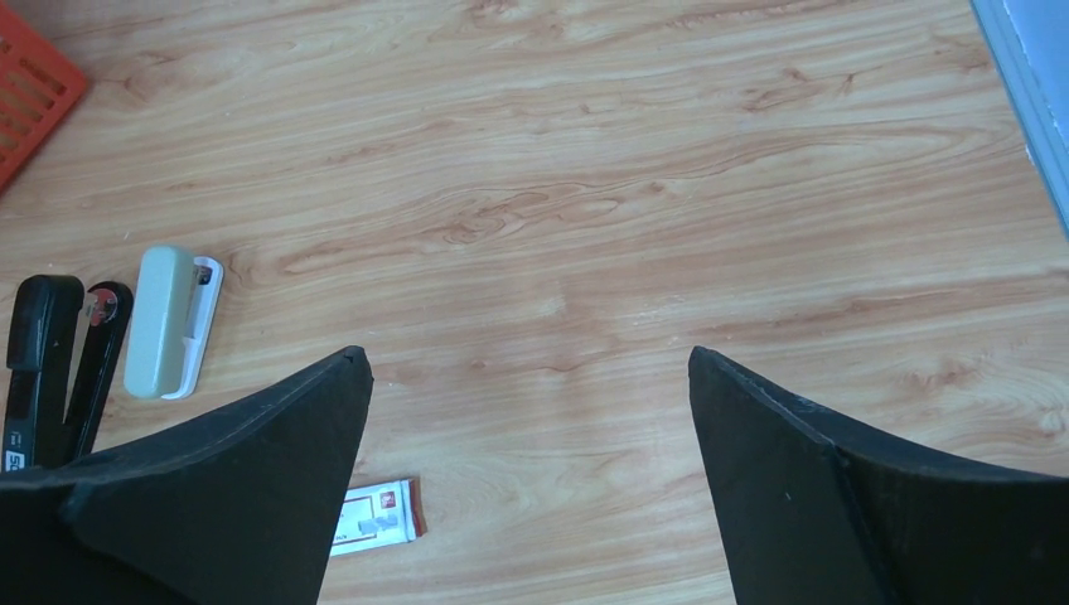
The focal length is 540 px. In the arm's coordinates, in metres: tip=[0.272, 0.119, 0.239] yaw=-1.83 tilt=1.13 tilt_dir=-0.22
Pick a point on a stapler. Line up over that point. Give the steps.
Stapler: pixel (64, 315)
Spot straight below the gripper: (554, 409)
Gap right in the image ≈ -0.327 m
Gap up in the image ≈ 0.061 m
Image right, in the arm's axes = (cos(yaw), sin(yaw)) = (cos(-1.83), sin(-1.83)) = (-0.256, -0.967)
Image up, in the arm's axes = (-sin(yaw), cos(yaw)) = (0.967, -0.256)
Move = gap right * image right + gap up * image up = -0.327 * (-0.256, -0.967) + 0.061 * (0.967, -0.256) = (0.143, 0.301) m
New position = tip + move = (0.272, 0.119) + (0.143, 0.301) = (0.415, 0.420) m
Distance to move = sqrt(0.143^2 + 0.301^2) = 0.333 m
Lined up already (within 0.02 m)? 0.333 >= 0.02, so no
